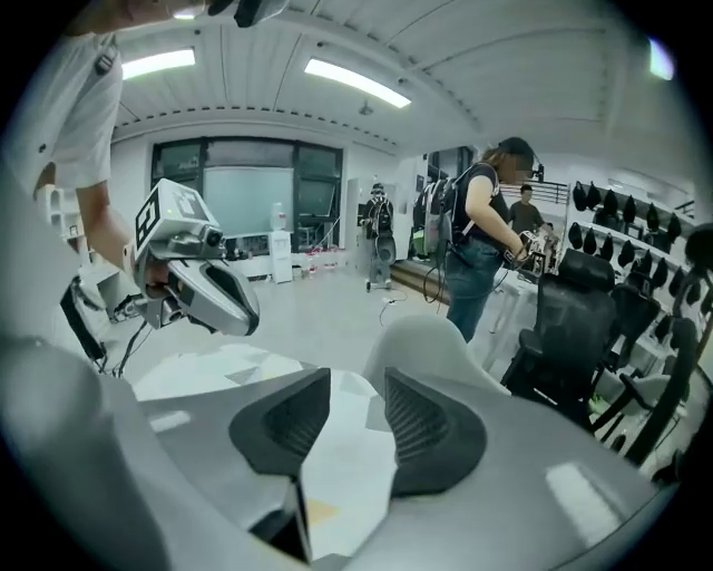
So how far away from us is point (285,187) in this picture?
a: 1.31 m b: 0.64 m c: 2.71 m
c
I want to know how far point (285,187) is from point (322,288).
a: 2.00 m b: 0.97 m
a
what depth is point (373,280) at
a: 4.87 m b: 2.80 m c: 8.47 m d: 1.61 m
b
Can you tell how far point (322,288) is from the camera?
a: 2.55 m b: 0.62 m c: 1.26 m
a
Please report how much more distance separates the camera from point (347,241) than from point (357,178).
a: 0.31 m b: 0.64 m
b
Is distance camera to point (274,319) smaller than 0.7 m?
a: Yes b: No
b
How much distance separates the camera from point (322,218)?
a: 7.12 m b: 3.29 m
b
